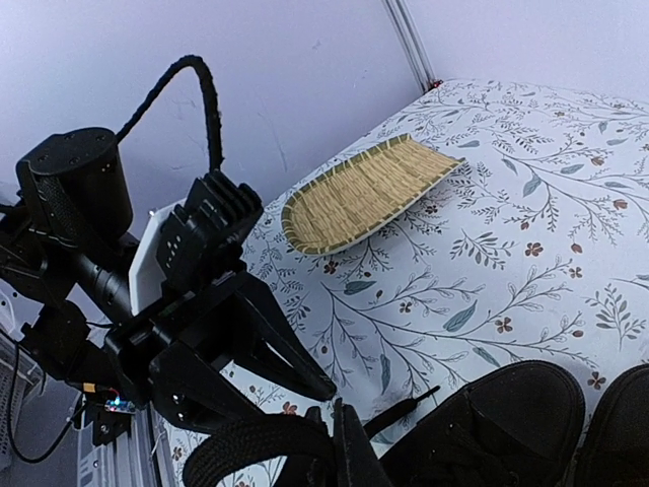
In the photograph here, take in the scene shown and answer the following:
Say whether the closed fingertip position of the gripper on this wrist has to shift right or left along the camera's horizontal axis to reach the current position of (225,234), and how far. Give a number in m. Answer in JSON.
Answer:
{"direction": "left", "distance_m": 0.039}

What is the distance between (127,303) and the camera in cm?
18.0

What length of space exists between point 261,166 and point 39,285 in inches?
18.22

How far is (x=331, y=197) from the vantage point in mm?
451

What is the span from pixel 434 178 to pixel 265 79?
0.369 m

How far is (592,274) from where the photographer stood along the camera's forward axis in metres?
0.215

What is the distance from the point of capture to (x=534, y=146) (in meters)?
0.356

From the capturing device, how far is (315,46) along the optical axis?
1.849 ft

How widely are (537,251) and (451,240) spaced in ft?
0.280

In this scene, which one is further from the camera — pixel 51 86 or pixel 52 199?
pixel 51 86

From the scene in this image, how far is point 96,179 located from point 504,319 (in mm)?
286

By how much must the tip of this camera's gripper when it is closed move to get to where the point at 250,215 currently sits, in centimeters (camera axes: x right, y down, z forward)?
(-3.1, -6.3, 3.9)

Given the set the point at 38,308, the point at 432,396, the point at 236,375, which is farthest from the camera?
the point at 38,308

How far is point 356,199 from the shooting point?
1.424 ft

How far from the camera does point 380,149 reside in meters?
0.453

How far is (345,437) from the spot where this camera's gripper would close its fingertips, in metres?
0.022

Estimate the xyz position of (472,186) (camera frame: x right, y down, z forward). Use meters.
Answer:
(0.163, -0.062, 0.360)

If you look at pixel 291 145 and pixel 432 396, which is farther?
pixel 291 145

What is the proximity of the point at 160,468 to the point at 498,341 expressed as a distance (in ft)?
1.073

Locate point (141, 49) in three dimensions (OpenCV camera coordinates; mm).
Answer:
(-293, -305, 436)

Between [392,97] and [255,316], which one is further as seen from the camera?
[392,97]

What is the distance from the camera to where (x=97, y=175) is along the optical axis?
6.26 inches

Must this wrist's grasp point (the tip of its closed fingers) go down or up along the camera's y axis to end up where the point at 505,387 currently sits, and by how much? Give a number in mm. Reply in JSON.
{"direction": "down", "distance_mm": 28}

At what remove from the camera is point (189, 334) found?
16.1 centimetres

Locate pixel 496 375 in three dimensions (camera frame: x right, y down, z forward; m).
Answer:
(0.099, 0.077, 0.173)

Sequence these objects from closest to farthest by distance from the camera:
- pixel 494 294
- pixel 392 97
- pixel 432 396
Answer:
pixel 432 396 < pixel 494 294 < pixel 392 97

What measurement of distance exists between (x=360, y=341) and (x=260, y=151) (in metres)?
0.425
